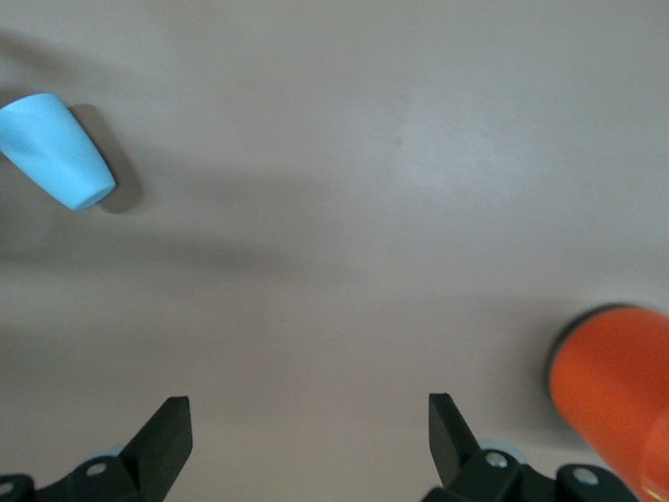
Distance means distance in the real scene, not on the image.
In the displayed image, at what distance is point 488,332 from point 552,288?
0.095m

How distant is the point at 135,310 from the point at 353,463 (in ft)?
1.171

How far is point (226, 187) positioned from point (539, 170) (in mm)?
367

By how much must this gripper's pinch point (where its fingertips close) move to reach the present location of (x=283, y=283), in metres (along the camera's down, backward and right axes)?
(-0.021, -0.336, -0.055)

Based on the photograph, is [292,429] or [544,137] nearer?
[544,137]

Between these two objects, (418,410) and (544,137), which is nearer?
(544,137)

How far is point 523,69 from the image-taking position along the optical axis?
445 millimetres

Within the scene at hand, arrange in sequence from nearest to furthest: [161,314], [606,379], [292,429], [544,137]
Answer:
[606,379] < [544,137] < [161,314] < [292,429]

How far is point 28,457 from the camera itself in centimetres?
55.4

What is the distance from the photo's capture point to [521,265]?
49.3cm

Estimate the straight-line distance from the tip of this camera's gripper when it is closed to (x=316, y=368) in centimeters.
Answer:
37.2

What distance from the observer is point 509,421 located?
1.771 ft

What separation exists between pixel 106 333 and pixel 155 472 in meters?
0.464

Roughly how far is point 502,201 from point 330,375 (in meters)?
0.305

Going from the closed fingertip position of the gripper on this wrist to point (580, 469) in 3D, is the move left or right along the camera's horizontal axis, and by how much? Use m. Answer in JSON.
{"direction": "right", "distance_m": 0.068}

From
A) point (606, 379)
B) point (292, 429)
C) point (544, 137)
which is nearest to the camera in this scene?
point (606, 379)

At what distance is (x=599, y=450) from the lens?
43.3 centimetres

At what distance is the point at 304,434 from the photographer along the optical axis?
1.791 ft

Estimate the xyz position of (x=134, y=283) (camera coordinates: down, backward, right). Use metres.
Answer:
(0.039, -0.500, -0.252)

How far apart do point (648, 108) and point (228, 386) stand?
1.986 feet

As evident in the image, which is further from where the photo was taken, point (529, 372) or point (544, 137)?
point (529, 372)

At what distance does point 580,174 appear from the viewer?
1.538 ft

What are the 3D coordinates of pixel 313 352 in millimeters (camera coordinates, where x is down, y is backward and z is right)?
(129, -520, -31)

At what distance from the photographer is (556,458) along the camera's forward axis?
552mm

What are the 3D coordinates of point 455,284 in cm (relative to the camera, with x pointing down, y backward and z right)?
(4.0, -49.9, 14.6)

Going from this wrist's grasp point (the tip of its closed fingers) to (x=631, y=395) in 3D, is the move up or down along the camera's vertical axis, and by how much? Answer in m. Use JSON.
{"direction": "down", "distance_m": 0.080}

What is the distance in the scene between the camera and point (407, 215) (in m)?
0.481
